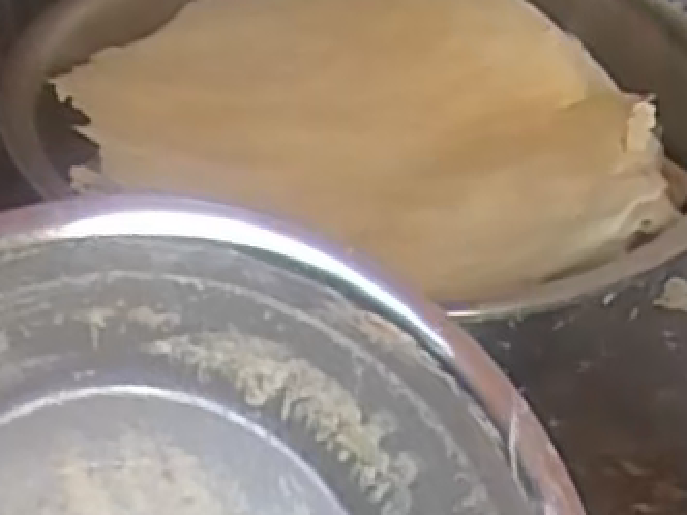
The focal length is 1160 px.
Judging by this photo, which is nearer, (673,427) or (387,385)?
(387,385)

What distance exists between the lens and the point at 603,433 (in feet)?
5.669

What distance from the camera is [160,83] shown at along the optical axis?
3.722 ft

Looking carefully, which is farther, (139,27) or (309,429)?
(139,27)

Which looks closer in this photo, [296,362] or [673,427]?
[296,362]

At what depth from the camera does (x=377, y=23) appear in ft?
3.886

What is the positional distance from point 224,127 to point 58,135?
0.525ft

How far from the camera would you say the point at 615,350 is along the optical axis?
1.783 m

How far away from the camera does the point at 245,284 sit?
2.654 ft

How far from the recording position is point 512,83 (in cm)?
113.5

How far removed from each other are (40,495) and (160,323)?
0.497 ft

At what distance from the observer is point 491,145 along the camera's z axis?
1.081 meters

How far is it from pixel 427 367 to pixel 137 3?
611 mm

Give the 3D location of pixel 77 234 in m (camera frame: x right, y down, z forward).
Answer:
(-0.172, -0.015, 0.742)

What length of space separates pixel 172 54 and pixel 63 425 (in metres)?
0.454

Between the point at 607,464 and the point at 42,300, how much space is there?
1.116 metres

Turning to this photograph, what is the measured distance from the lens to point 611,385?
1770 mm

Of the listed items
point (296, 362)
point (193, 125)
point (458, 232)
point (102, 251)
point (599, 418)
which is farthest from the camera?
point (599, 418)

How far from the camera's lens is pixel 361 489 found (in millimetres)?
889

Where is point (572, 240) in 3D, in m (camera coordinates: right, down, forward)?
(0.178, -0.013, 0.917)

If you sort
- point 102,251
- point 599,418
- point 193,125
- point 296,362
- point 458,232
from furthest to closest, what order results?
point 599,418
point 193,125
point 458,232
point 296,362
point 102,251

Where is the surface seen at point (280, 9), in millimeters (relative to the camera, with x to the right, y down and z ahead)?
(-66, -261, 1208)

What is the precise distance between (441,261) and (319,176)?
207 millimetres
